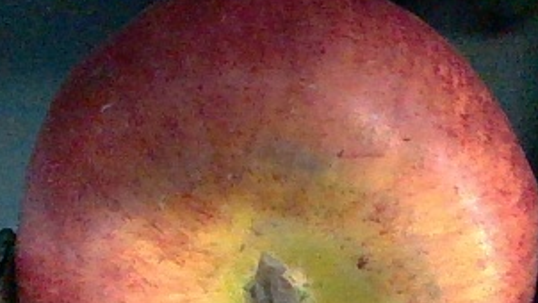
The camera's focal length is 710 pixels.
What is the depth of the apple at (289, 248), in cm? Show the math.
Actual size: about 5.9 cm
Endpoints: (24, 210), (533, 283)
Size in the image = sqrt((533 - 24)^2 + (283 - 210)^2) = 514 px
Distance = focal length * actual size / size in the image = 710 * 5.9 / 514 = 8.1 cm
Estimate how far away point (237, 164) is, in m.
0.074
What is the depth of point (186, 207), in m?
0.075
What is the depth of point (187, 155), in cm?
7.5
